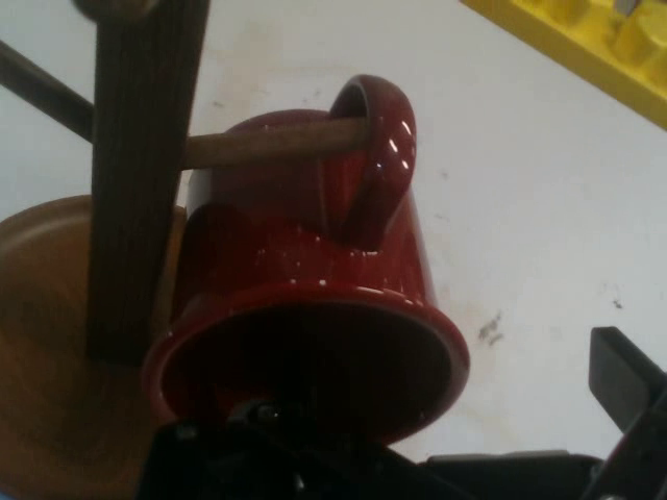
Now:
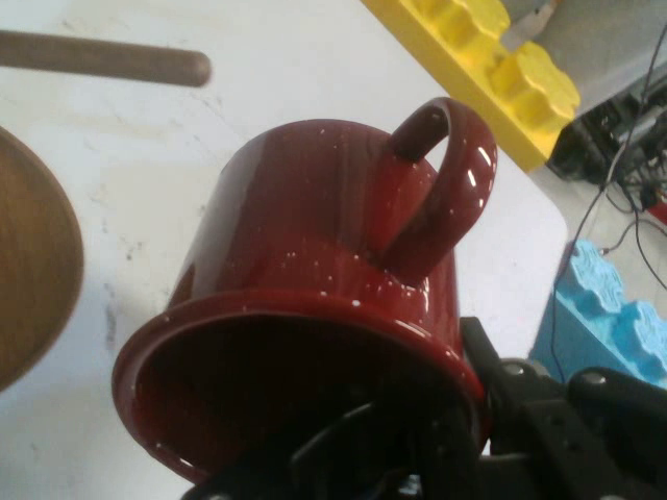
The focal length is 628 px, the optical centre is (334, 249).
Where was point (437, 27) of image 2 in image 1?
[544, 10]
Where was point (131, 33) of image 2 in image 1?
[272, 98]
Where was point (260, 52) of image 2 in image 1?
hidden
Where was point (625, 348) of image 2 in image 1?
out of view
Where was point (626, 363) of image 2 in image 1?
out of view
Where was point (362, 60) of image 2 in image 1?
[484, 66]
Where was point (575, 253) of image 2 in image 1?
out of view
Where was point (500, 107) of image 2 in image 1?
[630, 75]
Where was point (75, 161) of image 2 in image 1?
hidden
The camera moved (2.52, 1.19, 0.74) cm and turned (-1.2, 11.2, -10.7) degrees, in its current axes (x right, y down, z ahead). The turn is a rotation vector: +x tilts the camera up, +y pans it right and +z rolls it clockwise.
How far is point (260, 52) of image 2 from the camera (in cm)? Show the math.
Same point in image 1: hidden, so can't triangulate
Depth by eye ≈ 46.5 cm
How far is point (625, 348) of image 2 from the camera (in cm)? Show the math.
Same point in image 1: out of view, so can't triangulate
Depth by eye ≈ 101.8 cm
